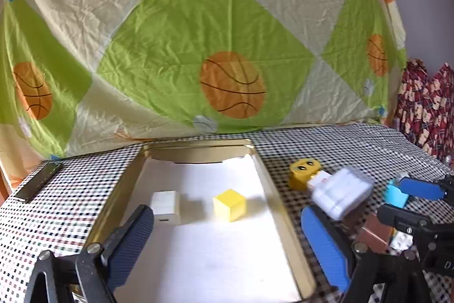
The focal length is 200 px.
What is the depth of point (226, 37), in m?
0.38
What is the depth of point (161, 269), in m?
0.16
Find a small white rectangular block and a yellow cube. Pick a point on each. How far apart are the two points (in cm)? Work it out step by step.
Small white rectangular block: pixel (166, 206), depth ~ 22.5 cm
Yellow cube: pixel (230, 203), depth ~ 22.8 cm
Gap across the image ~ 7.7 cm
Depth gap = 22.8 - 22.5 = 0.3 cm
Total distance = sqrt(gap across the image**2 + depth gap**2) = sqrt(7.7**2 + 0.3**2) = 7.7 cm
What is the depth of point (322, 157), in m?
0.38
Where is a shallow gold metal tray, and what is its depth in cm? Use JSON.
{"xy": [269, 190], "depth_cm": 23.7}
